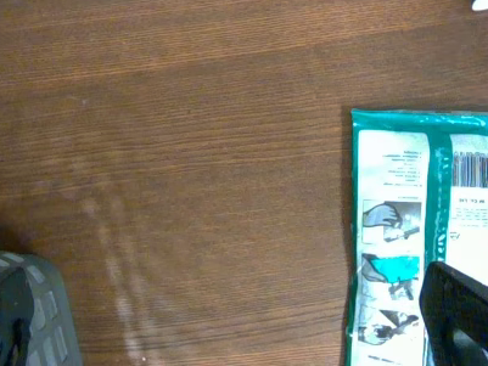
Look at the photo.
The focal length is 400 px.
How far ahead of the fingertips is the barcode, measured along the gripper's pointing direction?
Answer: 23.1 cm
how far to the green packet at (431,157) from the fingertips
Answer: 30.9 cm
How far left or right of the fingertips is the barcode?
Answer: 21.4 cm to the right
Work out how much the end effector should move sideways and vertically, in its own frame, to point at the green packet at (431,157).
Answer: 17.8 cm to the right, 8.7 cm down
